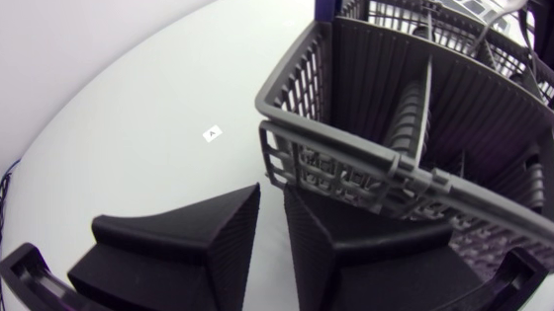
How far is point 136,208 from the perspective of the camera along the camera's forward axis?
0.190 metres

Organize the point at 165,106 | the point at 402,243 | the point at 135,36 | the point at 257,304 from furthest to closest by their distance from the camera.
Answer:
the point at 135,36, the point at 165,106, the point at 257,304, the point at 402,243

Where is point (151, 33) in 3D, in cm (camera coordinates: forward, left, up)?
(40.7, 29.5, 28.0)

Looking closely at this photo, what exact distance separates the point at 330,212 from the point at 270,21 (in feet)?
1.193

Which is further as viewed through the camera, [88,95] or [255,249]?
[88,95]

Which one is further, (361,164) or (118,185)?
(118,185)

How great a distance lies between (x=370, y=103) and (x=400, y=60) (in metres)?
0.042

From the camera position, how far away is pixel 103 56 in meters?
0.358

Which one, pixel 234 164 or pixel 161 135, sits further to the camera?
pixel 161 135

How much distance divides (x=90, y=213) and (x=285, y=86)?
0.264 m

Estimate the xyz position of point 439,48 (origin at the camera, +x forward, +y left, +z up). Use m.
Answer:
(0.107, -0.110, 0.067)

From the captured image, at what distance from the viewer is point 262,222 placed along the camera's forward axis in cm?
17.1

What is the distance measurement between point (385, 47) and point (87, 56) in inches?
21.72

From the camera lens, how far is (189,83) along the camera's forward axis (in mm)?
275

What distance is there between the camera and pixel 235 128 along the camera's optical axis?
0.222m

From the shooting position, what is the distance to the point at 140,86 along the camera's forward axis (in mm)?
295

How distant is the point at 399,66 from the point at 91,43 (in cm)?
55.2

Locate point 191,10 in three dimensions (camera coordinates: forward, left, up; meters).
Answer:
(0.434, 0.210, 0.350)

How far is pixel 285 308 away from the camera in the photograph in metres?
0.135

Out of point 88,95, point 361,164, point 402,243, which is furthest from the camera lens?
point 88,95

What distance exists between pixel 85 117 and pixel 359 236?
439 mm

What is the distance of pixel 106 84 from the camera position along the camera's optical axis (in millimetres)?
327

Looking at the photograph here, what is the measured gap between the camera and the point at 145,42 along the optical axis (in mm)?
382
